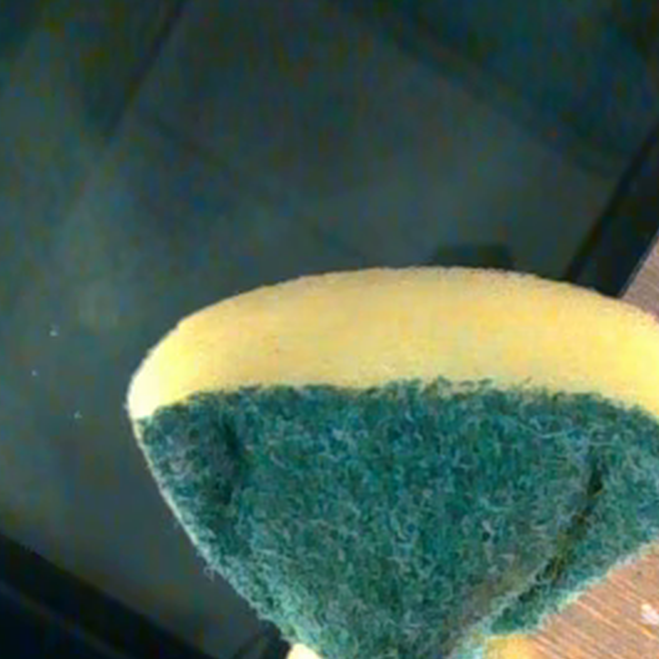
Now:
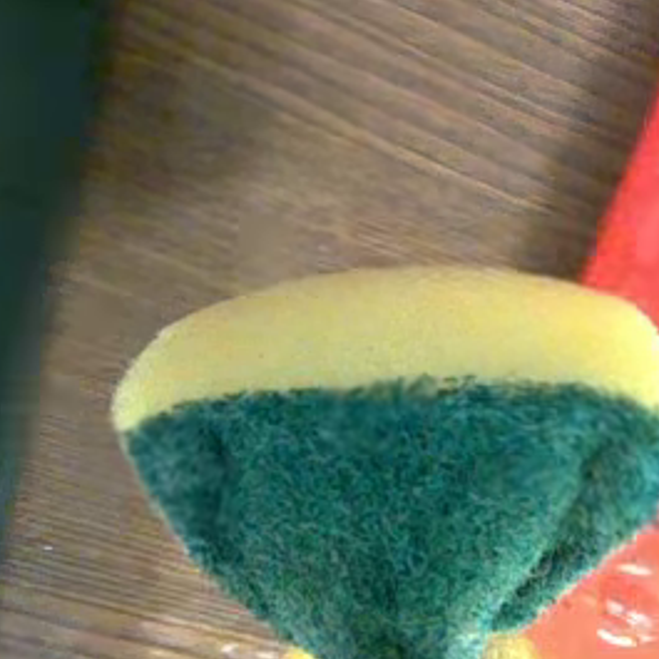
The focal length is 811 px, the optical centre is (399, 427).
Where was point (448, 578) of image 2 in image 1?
moved
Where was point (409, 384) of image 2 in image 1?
moved
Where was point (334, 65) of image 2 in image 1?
out of view
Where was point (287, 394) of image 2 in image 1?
moved
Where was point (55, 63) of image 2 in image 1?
[578, 156]
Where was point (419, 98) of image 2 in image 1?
out of view
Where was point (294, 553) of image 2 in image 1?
on the gripper
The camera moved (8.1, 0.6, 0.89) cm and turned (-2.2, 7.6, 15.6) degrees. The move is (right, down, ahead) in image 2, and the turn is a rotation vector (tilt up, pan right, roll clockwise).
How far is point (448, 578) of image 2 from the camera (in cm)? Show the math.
Same point in image 1: it moved, so can't triangulate
Depth by eye ≈ 7.6 cm
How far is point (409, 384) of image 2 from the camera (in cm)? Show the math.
Same point in image 1: it moved, so can't triangulate
Depth by eye ≈ 6.8 cm
